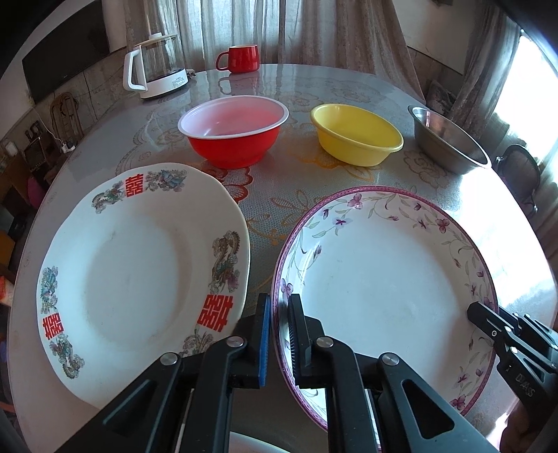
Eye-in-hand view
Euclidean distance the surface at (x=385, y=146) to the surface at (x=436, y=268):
16.4 centimetres.
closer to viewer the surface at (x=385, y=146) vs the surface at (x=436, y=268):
The surface at (x=436, y=268).
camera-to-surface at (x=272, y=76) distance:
42.9 centimetres.
